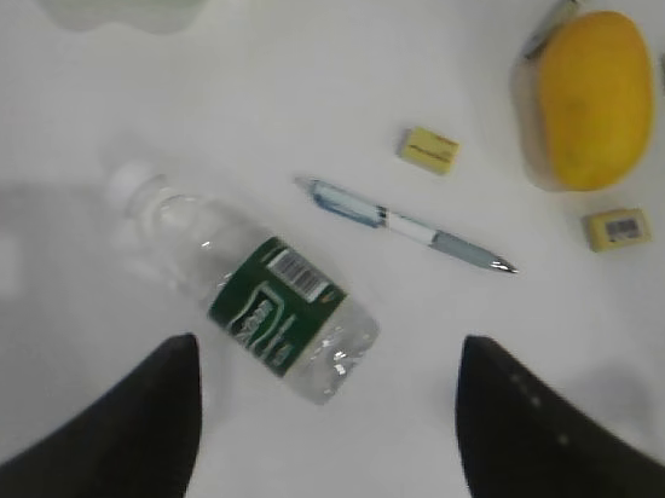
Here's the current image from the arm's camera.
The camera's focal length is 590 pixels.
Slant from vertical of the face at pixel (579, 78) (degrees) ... 54 degrees
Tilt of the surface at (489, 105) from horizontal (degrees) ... 0 degrees
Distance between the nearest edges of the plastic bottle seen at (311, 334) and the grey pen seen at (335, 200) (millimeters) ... 34 mm
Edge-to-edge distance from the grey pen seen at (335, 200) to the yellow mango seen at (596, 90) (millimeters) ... 54 mm
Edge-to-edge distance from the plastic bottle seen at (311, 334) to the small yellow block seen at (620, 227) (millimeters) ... 151 mm
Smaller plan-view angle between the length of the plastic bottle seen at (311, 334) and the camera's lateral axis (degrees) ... 41 degrees
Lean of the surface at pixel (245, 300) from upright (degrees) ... 68 degrees
